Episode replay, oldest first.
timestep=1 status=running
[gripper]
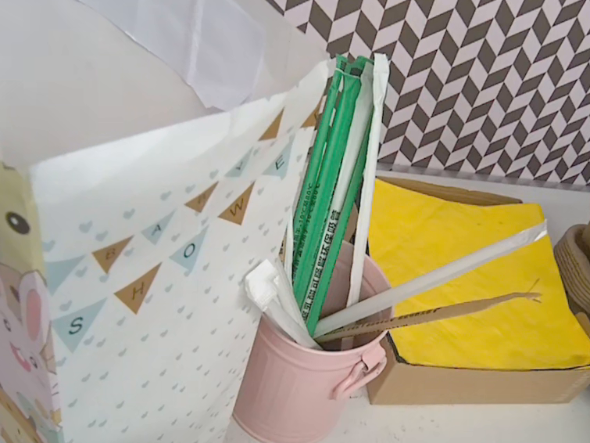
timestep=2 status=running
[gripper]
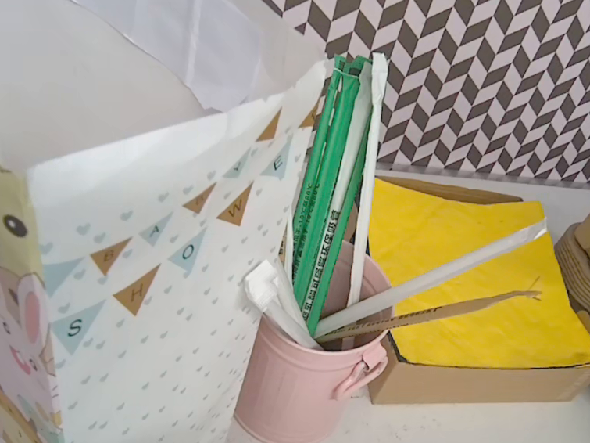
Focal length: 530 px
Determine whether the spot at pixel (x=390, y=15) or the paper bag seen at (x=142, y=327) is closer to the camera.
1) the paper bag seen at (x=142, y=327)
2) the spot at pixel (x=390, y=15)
1)
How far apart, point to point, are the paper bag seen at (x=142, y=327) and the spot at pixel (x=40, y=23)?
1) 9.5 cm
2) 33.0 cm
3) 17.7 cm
3)
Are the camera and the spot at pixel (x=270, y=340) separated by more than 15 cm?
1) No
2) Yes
2)
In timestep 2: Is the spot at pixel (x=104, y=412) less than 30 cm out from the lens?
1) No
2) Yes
2)
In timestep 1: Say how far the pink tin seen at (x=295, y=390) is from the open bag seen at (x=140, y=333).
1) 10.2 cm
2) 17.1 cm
2)
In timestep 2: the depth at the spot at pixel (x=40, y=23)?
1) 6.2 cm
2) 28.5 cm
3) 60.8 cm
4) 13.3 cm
2)
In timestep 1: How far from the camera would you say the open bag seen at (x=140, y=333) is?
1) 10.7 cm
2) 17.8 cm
2)
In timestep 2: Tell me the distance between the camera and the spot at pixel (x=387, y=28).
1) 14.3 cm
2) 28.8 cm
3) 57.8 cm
3)
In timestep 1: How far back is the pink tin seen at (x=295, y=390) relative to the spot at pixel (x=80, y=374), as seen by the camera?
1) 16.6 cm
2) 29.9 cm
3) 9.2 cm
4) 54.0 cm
1)
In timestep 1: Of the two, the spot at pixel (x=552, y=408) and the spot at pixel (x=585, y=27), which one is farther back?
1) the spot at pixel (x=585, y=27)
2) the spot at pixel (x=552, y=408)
1)
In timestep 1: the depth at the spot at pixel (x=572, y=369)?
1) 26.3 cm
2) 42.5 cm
2)
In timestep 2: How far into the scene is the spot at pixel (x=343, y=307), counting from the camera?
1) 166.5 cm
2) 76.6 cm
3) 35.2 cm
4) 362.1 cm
3)
